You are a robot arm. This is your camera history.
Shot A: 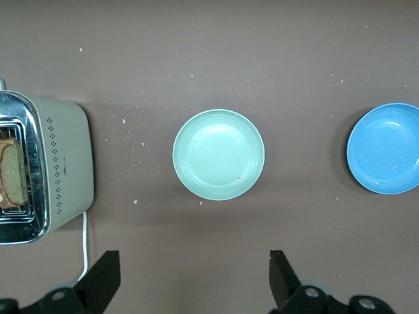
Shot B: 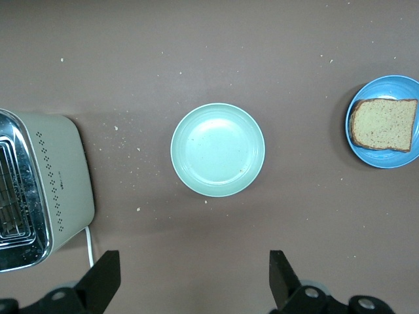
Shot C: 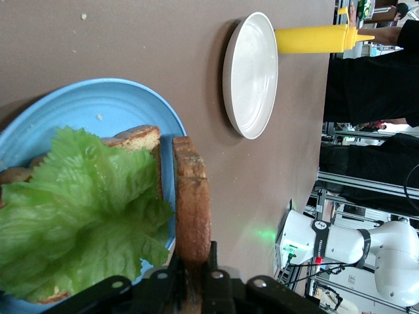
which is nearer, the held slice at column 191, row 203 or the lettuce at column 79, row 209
In this photo, of the held slice at column 191, row 203 and the lettuce at column 79, row 209, the one closer to the camera is the held slice.
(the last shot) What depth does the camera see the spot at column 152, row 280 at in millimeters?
The camera depth at the spot at column 152, row 280 is 114mm.
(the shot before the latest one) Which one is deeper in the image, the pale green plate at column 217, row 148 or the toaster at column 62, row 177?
Of the toaster at column 62, row 177 and the pale green plate at column 217, row 148, the more distant from the viewpoint is the pale green plate.
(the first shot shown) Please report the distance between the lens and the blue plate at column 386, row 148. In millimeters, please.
The blue plate at column 386, row 148 has a depth from the camera of 556mm.
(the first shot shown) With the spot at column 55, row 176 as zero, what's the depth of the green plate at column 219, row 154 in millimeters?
Relative to the spot at column 55, row 176, the green plate at column 219, row 154 is further back by 137mm.
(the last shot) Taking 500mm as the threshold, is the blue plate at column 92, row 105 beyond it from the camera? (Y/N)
N
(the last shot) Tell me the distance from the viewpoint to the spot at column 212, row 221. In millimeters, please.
From the lens, the spot at column 212, row 221 is about 429mm away.
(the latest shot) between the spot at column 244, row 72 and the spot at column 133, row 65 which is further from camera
In terms of distance to the camera, between the spot at column 244, row 72 and the spot at column 133, row 65 the larger belongs to the spot at column 244, row 72.
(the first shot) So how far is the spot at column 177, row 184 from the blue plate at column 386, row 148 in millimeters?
The 3D distance between the spot at column 177, row 184 and the blue plate at column 386, row 148 comes to 471mm.
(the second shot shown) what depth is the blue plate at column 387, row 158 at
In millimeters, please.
The blue plate at column 387, row 158 sits 560mm from the camera.
